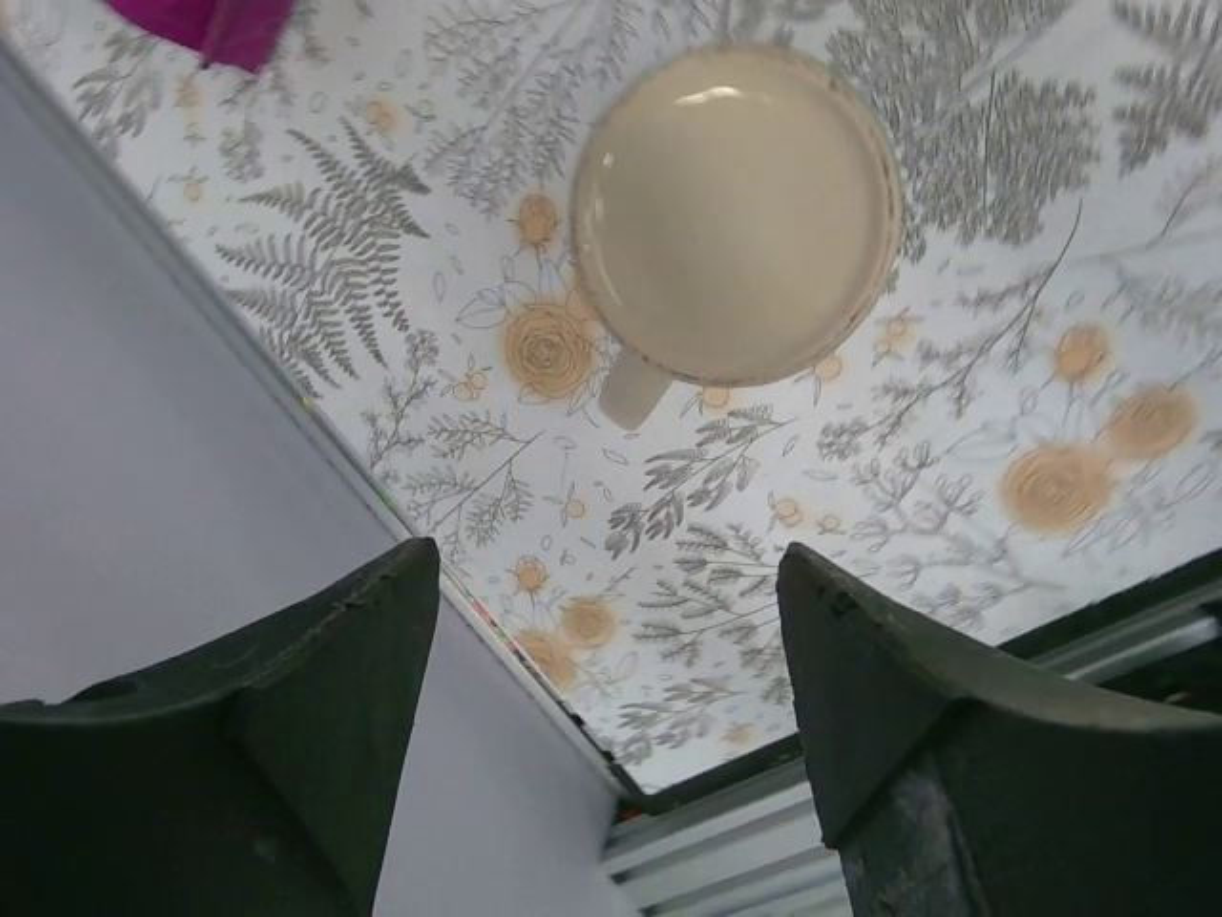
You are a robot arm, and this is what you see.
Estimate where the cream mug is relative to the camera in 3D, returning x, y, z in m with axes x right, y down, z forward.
[0.026, -0.059, 0.160]
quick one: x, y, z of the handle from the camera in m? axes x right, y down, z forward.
[0.009, -0.035, 0.330]
